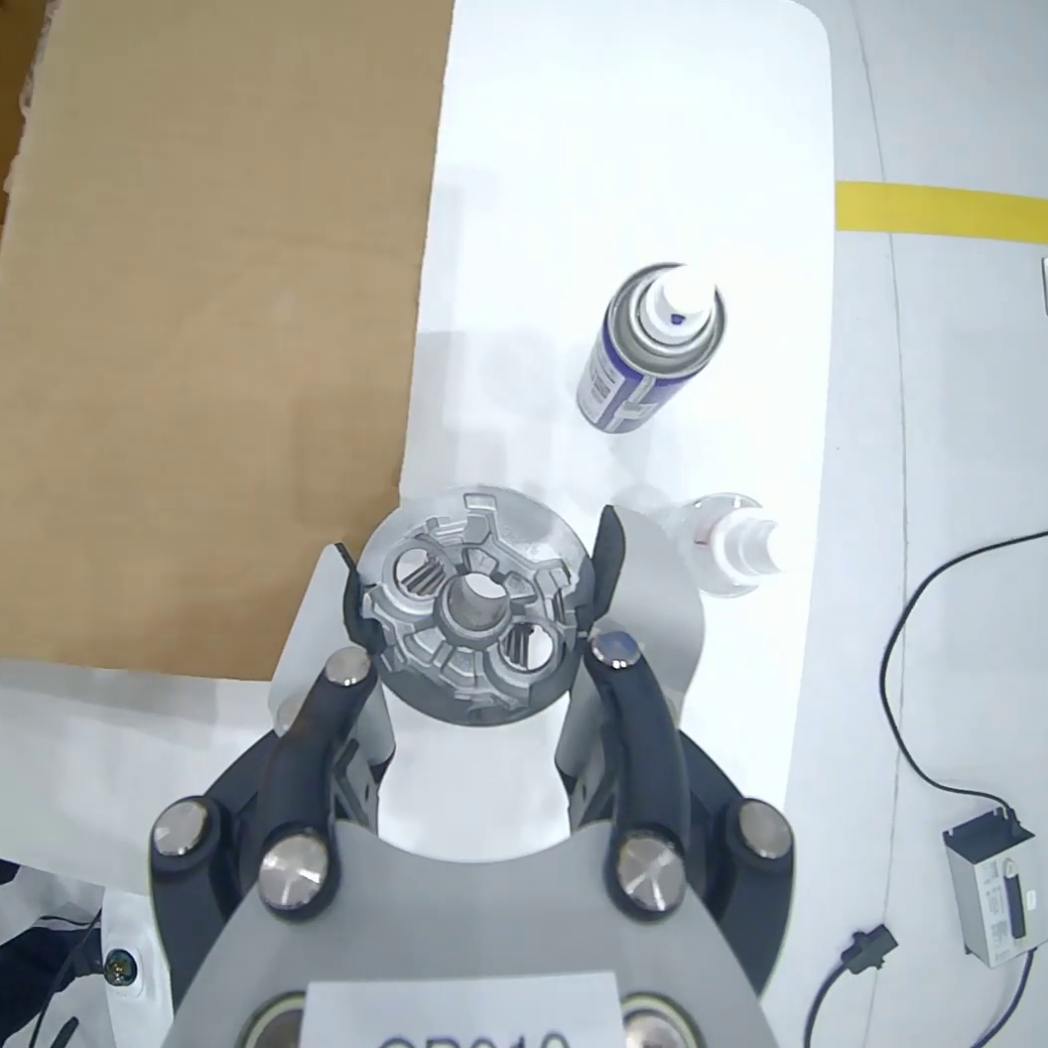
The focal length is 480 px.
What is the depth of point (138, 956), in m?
0.54
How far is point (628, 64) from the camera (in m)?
0.27
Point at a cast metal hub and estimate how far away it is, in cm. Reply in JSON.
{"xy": [469, 636], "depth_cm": 11.1}
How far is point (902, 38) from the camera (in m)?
0.81
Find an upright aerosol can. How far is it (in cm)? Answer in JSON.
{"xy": [653, 348], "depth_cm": 16.7}
